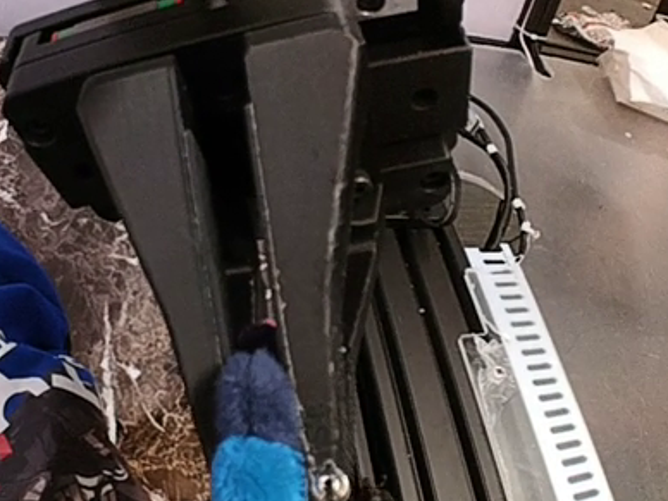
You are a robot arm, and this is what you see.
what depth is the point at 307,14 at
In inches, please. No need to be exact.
~4 in
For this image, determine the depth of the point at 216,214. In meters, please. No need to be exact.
~0.10 m
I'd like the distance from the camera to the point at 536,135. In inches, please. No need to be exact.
~21 in
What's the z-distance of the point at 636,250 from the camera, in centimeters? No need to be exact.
~46 cm
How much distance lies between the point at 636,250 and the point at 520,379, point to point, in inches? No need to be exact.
~8 in
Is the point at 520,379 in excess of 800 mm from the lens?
no
